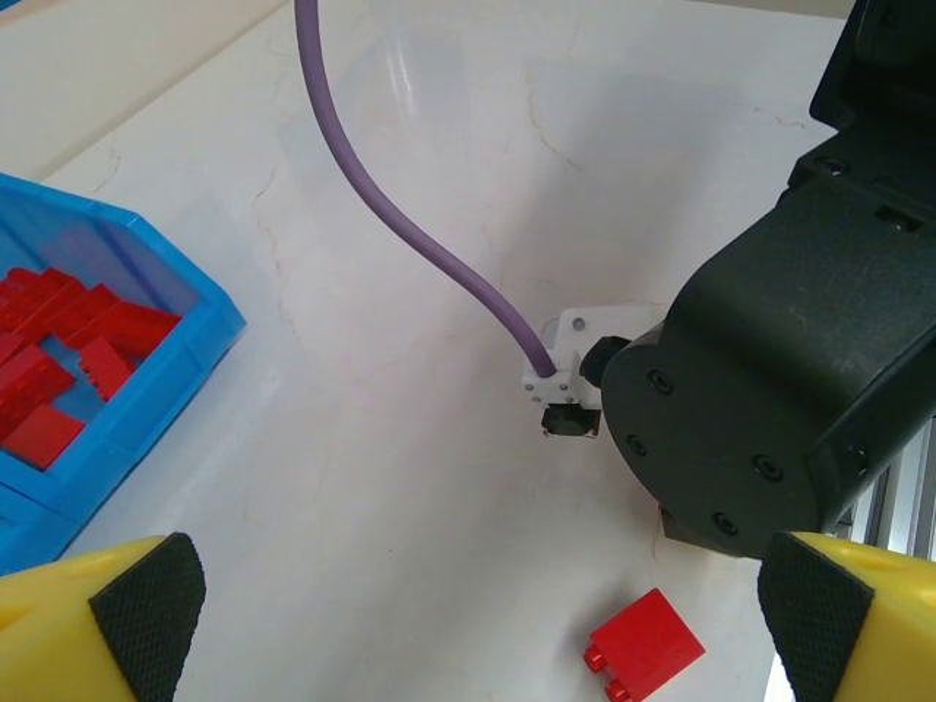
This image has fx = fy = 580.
### With respect to the red lego near (645, 644), does a leftward slide of the gripper in the camera image move it toward it or away from it?
A: away from it B: toward it
A: away from it

### In the unaltered camera image, is the red lego near (645, 644) to the left or right of the gripper?
A: left B: right
B: right

